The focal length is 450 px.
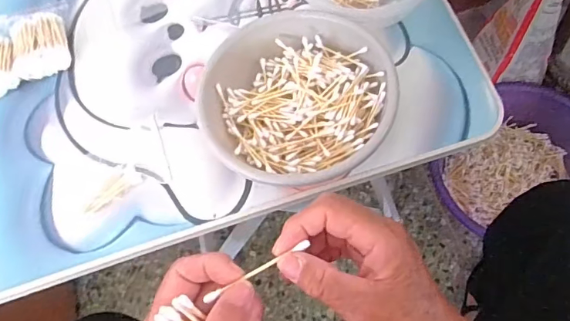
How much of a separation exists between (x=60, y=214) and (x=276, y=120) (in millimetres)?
239

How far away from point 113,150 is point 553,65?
0.87m

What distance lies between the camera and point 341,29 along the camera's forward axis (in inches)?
18.79

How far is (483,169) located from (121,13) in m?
0.71

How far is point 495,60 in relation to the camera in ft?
2.84

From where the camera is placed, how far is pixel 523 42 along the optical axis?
77.4cm

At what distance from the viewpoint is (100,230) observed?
0.49m

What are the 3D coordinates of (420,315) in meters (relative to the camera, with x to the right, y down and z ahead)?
(0.076, 0.086, 0.242)

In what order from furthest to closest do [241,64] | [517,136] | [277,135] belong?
[517,136], [241,64], [277,135]

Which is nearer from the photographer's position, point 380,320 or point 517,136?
point 380,320

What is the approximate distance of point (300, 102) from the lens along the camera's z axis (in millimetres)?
461

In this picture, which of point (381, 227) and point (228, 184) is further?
point (228, 184)

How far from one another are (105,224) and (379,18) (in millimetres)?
362

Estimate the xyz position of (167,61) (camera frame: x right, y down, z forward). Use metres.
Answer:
(-0.134, -0.118, 0.563)

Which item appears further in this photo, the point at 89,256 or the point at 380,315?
the point at 89,256

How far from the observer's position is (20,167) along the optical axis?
0.54 meters

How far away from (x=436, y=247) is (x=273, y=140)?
0.60 metres

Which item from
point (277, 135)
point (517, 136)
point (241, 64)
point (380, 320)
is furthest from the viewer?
point (517, 136)

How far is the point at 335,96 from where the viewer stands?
0.45 m

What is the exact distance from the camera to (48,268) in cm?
48.4

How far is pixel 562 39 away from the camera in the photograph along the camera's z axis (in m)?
0.84

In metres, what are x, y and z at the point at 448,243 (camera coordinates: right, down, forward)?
(0.344, 0.174, 0.899)

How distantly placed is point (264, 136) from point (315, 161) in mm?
60
